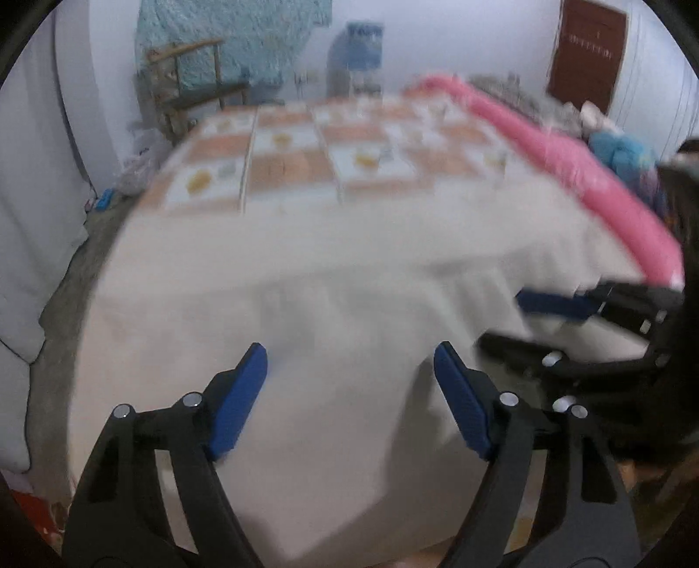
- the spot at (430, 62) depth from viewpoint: 145.7 centimeters.
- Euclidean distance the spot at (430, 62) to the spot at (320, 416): 223.3 centimeters.
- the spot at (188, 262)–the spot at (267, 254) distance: 5.3 centimeters.
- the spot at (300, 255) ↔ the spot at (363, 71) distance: 183.8 centimeters.
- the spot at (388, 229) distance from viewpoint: 17.1 centimeters.
